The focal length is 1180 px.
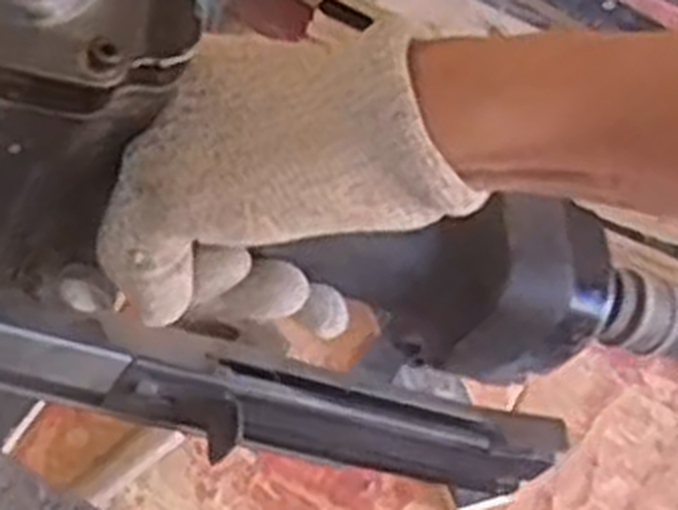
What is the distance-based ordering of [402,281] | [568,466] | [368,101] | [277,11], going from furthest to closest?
[277,11] → [568,466] → [402,281] → [368,101]

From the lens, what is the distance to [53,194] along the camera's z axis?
12.81 inches

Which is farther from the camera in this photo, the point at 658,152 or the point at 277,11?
the point at 277,11

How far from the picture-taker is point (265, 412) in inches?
18.44

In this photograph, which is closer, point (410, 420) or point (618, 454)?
point (410, 420)

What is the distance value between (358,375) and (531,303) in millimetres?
122

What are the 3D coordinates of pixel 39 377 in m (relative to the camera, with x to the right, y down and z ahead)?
(-0.114, 0.047, 0.442)

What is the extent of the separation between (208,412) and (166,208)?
174 millimetres

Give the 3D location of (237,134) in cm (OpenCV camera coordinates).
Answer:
(-2.8, -3.3, 32.0)

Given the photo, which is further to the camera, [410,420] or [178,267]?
[410,420]

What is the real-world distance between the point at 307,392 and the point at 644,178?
18.7cm

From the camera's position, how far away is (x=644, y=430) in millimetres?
946

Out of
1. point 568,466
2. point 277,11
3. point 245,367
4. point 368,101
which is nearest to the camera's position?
point 368,101

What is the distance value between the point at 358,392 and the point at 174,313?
0.470 feet

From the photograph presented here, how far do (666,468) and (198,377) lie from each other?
580mm

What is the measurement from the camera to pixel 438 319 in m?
0.388

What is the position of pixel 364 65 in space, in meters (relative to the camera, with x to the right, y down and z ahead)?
(0.007, -0.051, 0.321)

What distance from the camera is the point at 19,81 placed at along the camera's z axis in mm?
274

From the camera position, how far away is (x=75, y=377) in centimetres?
44.9

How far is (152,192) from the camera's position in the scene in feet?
1.037

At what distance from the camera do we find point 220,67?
13.28 inches

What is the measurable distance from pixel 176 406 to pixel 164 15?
202 millimetres

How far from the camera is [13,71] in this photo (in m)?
0.273
